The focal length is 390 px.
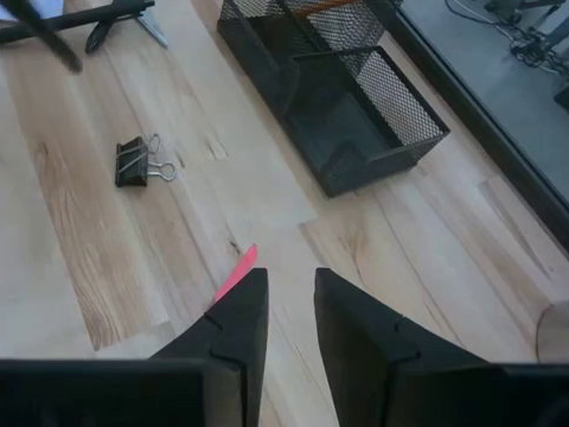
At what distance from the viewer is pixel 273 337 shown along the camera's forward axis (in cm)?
24.0

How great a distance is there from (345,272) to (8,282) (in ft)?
0.700

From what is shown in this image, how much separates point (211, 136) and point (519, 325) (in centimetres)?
28.5

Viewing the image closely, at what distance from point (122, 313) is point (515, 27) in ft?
10.293

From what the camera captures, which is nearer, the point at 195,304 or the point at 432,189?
the point at 195,304

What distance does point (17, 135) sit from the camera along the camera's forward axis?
0.795ft

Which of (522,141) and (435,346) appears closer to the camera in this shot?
(435,346)

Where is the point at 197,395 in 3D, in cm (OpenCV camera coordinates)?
(-0.8, 1.7, 3.5)

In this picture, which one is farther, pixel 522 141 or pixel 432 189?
pixel 522 141

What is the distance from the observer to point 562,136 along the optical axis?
7.149 feet

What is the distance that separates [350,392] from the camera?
3.08 inches

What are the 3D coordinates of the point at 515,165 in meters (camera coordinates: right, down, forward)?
(0.228, -0.048, 0.399)

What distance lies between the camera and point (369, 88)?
373 mm

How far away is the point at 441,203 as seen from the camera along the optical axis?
1.160 ft

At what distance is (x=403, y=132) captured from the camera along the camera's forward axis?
1.179ft

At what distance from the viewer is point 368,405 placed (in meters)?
0.070

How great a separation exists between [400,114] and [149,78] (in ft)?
0.725
